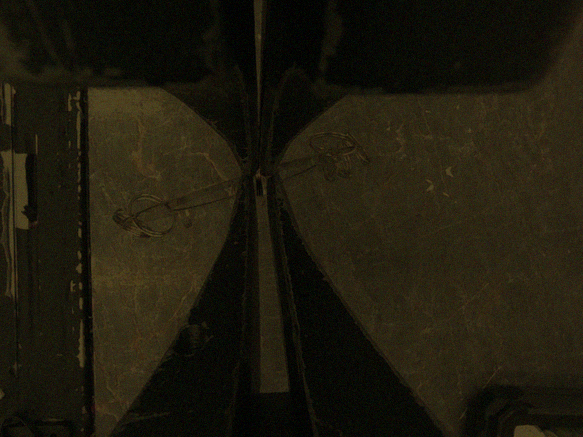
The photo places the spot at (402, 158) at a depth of 39.9 cm.
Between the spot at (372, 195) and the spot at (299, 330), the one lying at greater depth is the spot at (372, 195).
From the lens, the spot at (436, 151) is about 40.5 cm away.
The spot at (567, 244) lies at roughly 43.4 cm from the camera.
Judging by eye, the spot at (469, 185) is 41.2 cm from the camera.
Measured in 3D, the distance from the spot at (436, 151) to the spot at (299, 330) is 36.0 cm.
